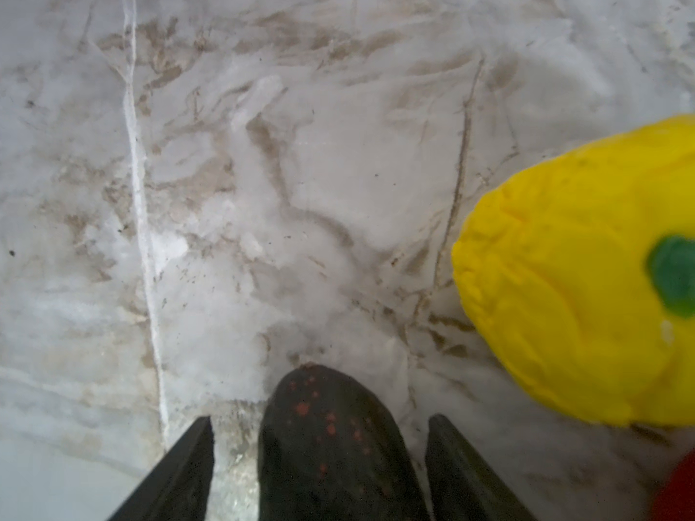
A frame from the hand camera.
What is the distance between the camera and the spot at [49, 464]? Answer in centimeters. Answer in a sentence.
The spot at [49, 464] sits 12.6 centimeters from the camera.
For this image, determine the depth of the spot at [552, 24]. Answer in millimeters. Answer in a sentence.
In camera coordinates, the spot at [552, 24] has a depth of 134 millimeters.
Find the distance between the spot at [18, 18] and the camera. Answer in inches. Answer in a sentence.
The distance from the camera to the spot at [18, 18] is 6.3 inches.
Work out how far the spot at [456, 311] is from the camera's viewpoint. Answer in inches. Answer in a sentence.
The spot at [456, 311] sits 4.8 inches from the camera.
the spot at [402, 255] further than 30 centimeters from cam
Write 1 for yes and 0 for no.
0
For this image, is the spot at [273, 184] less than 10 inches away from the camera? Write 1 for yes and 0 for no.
1
